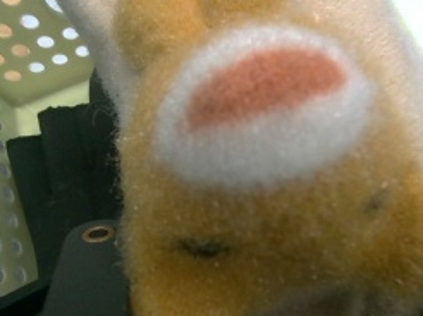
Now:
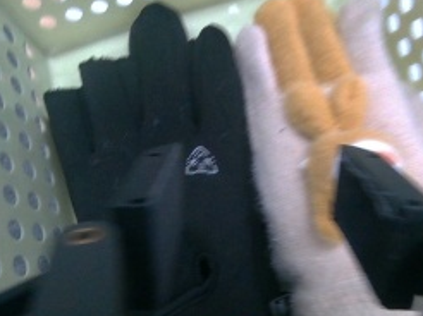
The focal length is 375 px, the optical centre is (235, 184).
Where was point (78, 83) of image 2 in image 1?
[38, 130]
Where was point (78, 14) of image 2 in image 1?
[40, 67]
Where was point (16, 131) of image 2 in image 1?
out of view
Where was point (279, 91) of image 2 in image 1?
hidden
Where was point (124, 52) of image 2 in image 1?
[83, 99]
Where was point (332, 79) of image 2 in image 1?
hidden
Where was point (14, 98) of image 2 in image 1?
out of view
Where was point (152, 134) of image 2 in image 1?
[103, 175]
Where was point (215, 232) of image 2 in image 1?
hidden
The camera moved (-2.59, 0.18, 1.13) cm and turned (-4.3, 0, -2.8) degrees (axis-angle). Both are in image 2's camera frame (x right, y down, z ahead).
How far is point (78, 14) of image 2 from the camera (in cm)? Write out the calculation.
In image 1: (40, 67)
Lens distortion: small
Without the rotation = (40, 67) rotated by (4.3, 0, 2.8) degrees = (41, 26)
Shift in x = 41 - 78 = -37 px
Pixels from centre = 41 - 235 = -194 px
Depth = (focal length * move right - pixels from centre * move ahead) / shift = (375 * (-2.59) - (-194) * 1.13) / (-37) = (-971.25 - (-219.22)) / (-37) = -752.03 / (-37) = 20.3 cm
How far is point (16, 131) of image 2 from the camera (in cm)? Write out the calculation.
In image 1: out of view, so can't triangulate
Estimated depth ≈ 16.9 cm
